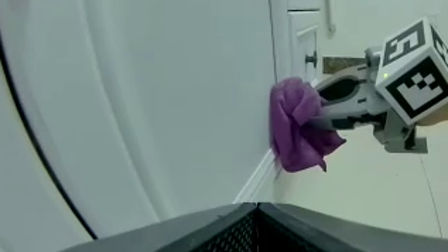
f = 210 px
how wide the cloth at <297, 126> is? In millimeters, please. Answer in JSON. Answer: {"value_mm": 74}
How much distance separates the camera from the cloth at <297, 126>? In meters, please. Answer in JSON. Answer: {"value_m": 0.271}
